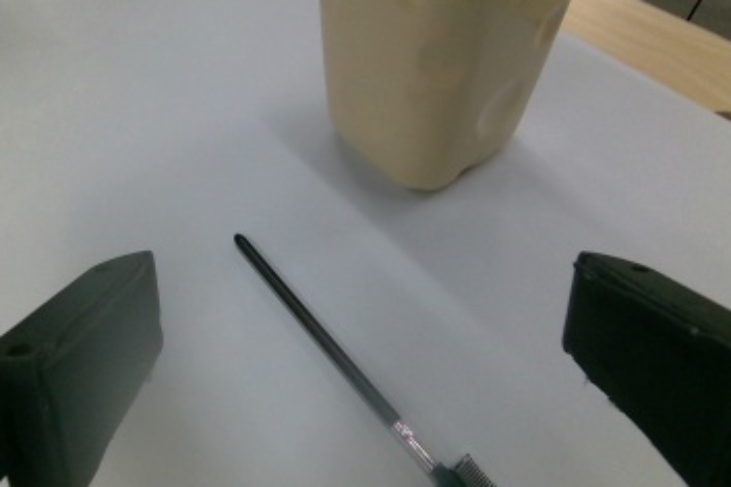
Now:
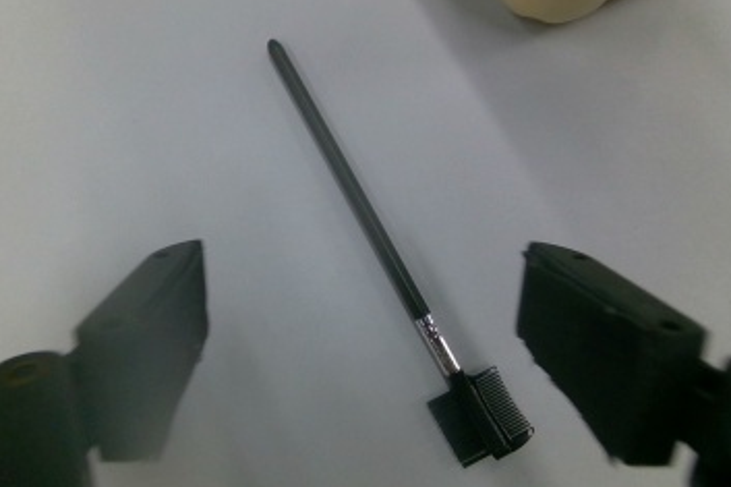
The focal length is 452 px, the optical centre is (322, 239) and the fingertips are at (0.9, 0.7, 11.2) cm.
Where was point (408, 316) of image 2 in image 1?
[382, 425]
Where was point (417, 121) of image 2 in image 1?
[356, 271]
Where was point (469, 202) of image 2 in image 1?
[410, 323]
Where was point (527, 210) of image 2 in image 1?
[456, 322]
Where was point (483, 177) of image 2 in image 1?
[416, 303]
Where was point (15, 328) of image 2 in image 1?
out of view
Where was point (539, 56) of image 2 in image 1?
[430, 212]
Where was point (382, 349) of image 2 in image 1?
[361, 460]
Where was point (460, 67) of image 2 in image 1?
[378, 229]
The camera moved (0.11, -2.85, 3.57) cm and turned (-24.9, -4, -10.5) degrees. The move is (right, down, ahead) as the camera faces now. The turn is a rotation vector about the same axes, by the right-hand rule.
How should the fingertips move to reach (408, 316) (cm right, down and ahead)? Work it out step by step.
Same point in image 1: (382, 425)
Lens distortion: small
With the camera's turn undone = (382, 425) rotated by (24.9, 4, 10.5) degrees = (393, 231)
Disparity in y = 231 - 316 = -85 px
Pixels from centre = 231 - 239 = -8 px
Depth = (focal length * move down - pixels from centre * move ahead) / disparity = (452 * (-2.85) - (-8) * 3.57) / (-85) = (-1288.2 - (-28.56)) / (-85) = -1259.64 / (-85) = 14.8 cm
Right of the camera = (x - centre x) * depth / focal length = (408 - 322) * 14.8 / 452 = 2.8 cm
Down from the camera = (y - centre y) * depth / focal length = (316 - 239) * 14.8 / 452 = 2.5 cm
From the fingertips = (right, down, depth) - fingertips = (2.8, 2.5, 14.8) - (0.9, 0.7, 11.2) = (1.9, 1.8, 3.6) cm
Between the fingers? no
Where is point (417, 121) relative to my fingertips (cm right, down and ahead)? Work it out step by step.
Same point in image 1: (356, 271)
Lens distortion: small
With the camera's turn undone = (356, 271) rotated by (24.9, 4, 10.5) degrees = (404, 77)
Disparity in y = 77 - 121 = -44 px
Pixels from centre = 77 - 239 = -162 px
Depth = (focal length * move down - pixels from centre * move ahead) / disparity = (452 * (-2.85) - (-162) * 3.57) / (-44) = (-1288.2 - (-578.34)) / (-44) = -709.86 / (-44) = 16.1 cm
Right of the camera = (x - centre x) * depth / focal length = (417 - 322) * 16.1 / 452 = 3.4 cm
Down from the camera = (y - centre y) * depth / focal length = (121 - 239) * 16.1 / 452 = -4.2 cm
From the fingertips = (right, down, depth) - fingertips = (3.4, -4.2, 16.1) - (0.9, 0.7, 11.2) = (2.5, -4.9, 4.9) cm
Between the fingers? no
